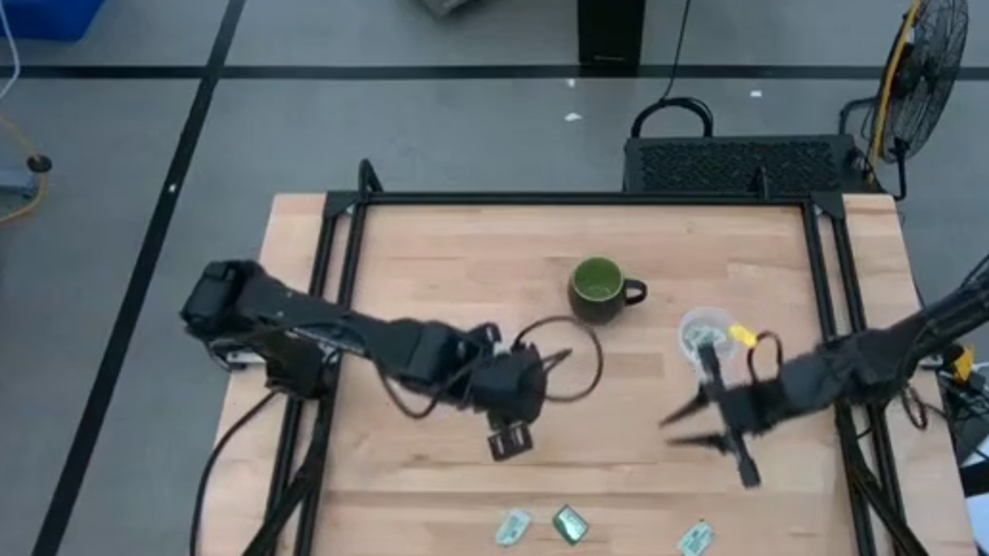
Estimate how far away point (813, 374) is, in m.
0.655
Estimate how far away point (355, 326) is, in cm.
64.8
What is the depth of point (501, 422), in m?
0.791
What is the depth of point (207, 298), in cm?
66.8
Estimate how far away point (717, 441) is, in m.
0.726
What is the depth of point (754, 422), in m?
0.672
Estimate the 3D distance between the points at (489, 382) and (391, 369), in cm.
10.5
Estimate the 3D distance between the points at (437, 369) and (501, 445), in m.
0.179
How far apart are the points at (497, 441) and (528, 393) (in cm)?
13.5
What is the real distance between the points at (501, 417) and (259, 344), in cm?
32.1
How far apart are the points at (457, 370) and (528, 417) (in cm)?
9.9
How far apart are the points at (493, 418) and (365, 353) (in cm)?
21.8
